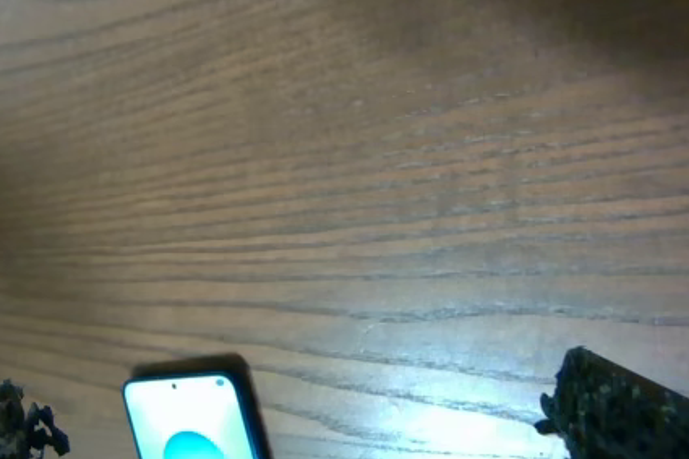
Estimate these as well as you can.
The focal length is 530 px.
(1) How far sideways must you move the gripper to be aligned with the phone?
[a] right 3.6 cm
[b] left 3.6 cm
Solution: b
(2) How much higher or lower than the tool line is the phone, as seen by the wrist camera?
[a] down 11.7 cm
[b] up 11.7 cm
Solution: a
(3) How much more must the gripper move forward for its fingers to be level with the phone?
[a] 11.7 cm
[b] 6.8 cm
[c] 34.4 cm
[d] 20.0 cm
Solution: a
